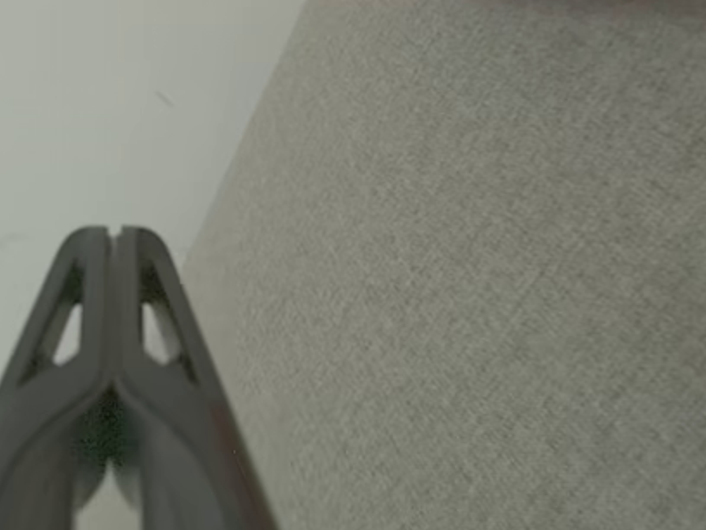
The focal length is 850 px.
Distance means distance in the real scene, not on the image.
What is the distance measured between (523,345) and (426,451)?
0.040 metres

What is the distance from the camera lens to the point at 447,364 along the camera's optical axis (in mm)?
238

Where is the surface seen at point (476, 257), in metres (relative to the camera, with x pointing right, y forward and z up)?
(0.030, 0.238, 0.002)

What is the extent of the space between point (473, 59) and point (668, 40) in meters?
0.065

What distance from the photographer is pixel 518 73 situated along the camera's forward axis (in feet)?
0.786

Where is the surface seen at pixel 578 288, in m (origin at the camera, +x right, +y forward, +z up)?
(0.047, 0.209, -0.004)

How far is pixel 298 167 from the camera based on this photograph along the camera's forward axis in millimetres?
346

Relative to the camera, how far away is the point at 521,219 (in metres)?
0.227

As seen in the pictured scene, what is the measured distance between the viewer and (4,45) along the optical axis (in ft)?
1.645

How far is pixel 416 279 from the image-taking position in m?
0.256

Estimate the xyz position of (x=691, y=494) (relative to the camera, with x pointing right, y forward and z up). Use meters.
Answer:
(0.058, 0.181, -0.040)

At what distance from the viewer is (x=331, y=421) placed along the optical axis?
0.900ft

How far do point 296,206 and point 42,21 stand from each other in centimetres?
26.9

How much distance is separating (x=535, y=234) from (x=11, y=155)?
42.1 centimetres

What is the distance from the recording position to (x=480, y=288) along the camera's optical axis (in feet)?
0.769

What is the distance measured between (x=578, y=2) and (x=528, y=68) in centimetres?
2.0

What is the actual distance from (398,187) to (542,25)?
0.214ft

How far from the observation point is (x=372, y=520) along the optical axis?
0.816ft
